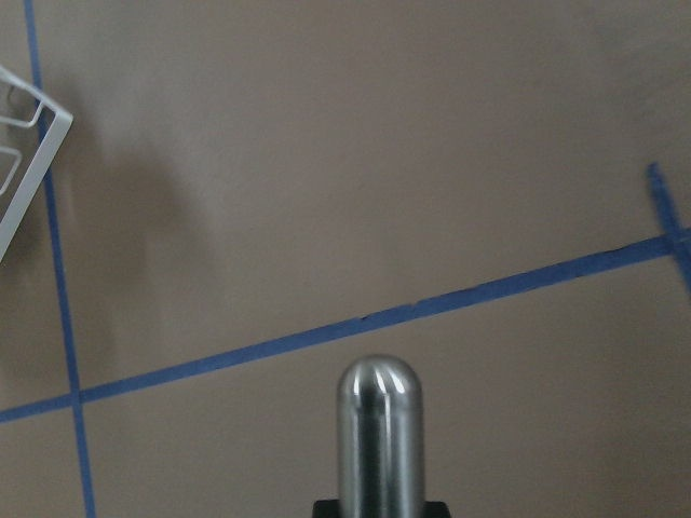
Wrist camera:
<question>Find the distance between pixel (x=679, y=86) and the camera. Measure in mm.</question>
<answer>Roughly 244 millimetres</answer>
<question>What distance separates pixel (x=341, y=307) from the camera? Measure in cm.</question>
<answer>Roughly 29.9 centimetres</answer>
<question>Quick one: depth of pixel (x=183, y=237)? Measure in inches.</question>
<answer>Roughly 13.7 inches</answer>
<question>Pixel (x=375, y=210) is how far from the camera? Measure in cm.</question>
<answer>Roughly 29.7 centimetres</answer>
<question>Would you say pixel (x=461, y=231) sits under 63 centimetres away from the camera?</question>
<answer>Yes</answer>
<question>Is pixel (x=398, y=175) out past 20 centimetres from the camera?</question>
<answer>Yes</answer>
